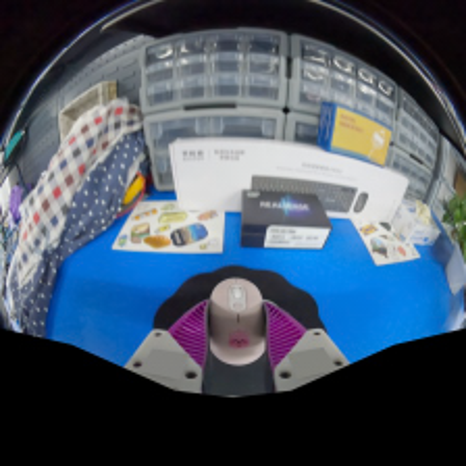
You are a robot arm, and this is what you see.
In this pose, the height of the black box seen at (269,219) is 6 cm.
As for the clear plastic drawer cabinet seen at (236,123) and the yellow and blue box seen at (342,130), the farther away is the clear plastic drawer cabinet.
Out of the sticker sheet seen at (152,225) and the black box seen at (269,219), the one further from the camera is the sticker sheet.
